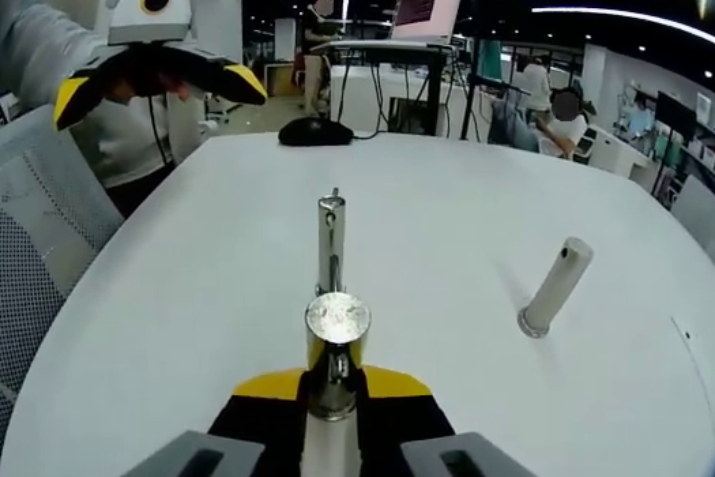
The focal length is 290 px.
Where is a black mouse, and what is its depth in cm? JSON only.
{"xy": [304, 132], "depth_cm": 39.3}
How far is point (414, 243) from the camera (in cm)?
21.7
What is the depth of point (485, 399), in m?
0.112
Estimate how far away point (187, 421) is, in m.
0.106
